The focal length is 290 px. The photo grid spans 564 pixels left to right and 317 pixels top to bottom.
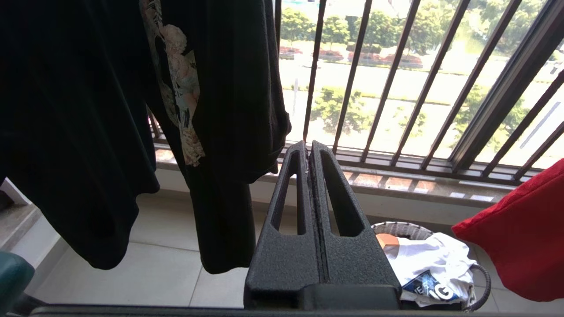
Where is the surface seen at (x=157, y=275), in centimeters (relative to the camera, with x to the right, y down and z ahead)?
(-54.0, 50.1, 124.7)

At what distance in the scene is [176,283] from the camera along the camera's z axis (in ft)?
4.044

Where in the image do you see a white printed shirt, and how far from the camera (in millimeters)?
[423, 259], 790 millimeters

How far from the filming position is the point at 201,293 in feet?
3.973

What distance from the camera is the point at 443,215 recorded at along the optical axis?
134.8cm

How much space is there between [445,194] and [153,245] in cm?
134.8

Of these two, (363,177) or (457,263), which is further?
(363,177)

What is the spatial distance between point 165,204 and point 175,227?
15.2 cm

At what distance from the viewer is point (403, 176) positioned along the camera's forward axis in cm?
130.6

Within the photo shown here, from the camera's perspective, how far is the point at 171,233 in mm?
1388

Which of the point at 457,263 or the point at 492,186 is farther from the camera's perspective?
the point at 492,186

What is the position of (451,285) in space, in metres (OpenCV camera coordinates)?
(0.444, 0.325, 0.738)

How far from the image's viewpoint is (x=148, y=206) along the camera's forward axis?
1480 millimetres

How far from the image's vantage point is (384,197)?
130.0cm

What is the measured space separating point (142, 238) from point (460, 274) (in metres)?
1.286

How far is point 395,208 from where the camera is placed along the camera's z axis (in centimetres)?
135.5

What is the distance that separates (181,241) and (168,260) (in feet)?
0.324
